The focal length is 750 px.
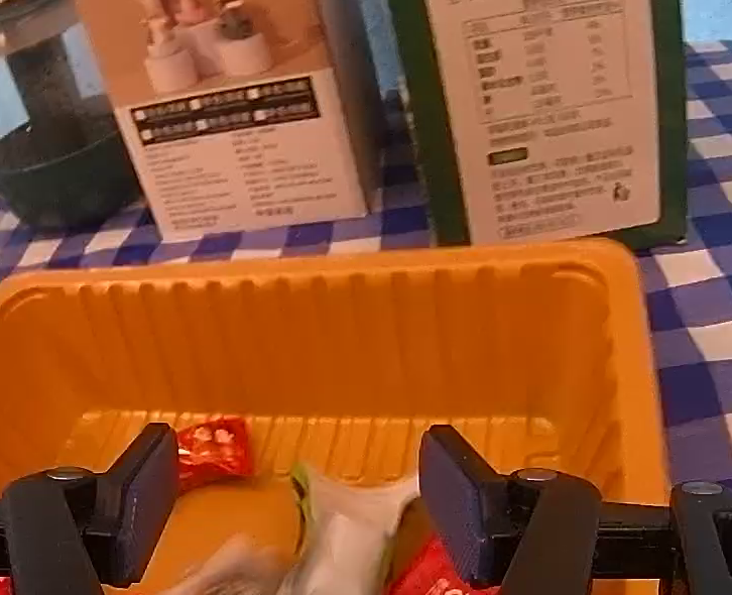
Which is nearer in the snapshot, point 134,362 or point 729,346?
point 729,346

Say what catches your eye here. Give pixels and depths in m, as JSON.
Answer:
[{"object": "orange tray", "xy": [300, 298], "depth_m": 0.283}, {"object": "green-and-white snack packet", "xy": [336, 555], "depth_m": 0.219}]

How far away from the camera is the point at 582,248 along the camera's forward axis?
257mm

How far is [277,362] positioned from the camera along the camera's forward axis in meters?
0.301

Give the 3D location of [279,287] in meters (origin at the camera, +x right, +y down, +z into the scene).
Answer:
(-0.032, -0.004, 0.283)

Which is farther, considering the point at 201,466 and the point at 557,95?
the point at 557,95

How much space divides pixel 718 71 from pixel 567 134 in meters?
0.266

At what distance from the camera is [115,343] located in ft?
1.033

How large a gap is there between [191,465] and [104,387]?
2.92 inches

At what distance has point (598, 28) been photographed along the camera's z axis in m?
0.288

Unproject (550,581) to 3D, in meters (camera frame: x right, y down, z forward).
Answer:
(0.019, 0.029, 0.072)

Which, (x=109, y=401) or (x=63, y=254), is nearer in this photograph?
(x=109, y=401)

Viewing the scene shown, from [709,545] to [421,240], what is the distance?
0.337 meters

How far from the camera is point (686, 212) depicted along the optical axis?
34.3cm

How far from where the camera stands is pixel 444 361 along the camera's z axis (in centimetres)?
28.4

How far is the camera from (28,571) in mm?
68

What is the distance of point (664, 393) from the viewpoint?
28.4 centimetres

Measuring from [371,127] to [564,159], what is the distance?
0.157 meters
